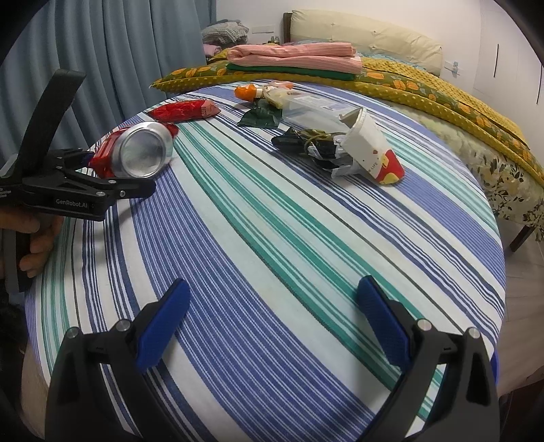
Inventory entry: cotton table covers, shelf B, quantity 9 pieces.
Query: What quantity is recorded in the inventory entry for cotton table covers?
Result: 9 pieces
Query: The point at column 382, row 129 is how far from the camera? Give it in mm.
Result: Roughly 251 mm.
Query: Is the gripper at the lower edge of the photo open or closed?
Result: The gripper is open.
Query: Give me the range from the camera to the point at column 271, row 211. Give it in mm.
Result: Roughly 152 mm from the viewpoint.
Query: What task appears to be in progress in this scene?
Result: The task appears to be handling or sorting the items on the table.
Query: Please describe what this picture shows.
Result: The picture shows a rounded surface with a striped covering and assorted items on it, viewed from above a gripper, with a bed and a curtain in the background.
Query: the depth at the point at column 369, row 146? Give it in mm.
Result: I'd say 154 mm.
